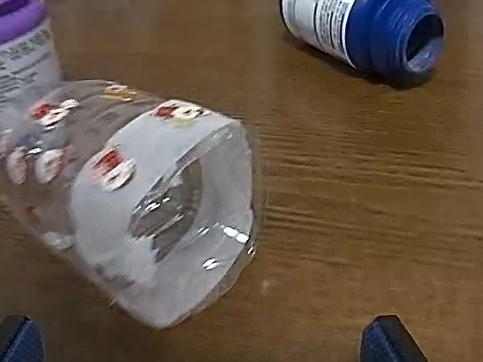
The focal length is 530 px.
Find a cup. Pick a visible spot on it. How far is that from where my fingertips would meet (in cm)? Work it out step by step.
Where the fingertips would meet: at (207, 326), depth ≈ 12.9 cm
Cup: at (142, 199), depth ≈ 14.0 cm
Forward = object depth − fingertip depth = 14.0 − 12.9 = 1.1 cm
Right of the fingertips ≈ -1.7 cm
Down from the fingertips ≈ -3.1 cm
Straight-line distance = √(forward² + right² + down²) = √(1.1² + (-1.7)² + (-3.1)²) = 3.7 cm
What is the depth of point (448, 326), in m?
0.16
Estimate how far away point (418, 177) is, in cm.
22.9
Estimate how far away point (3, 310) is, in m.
0.19
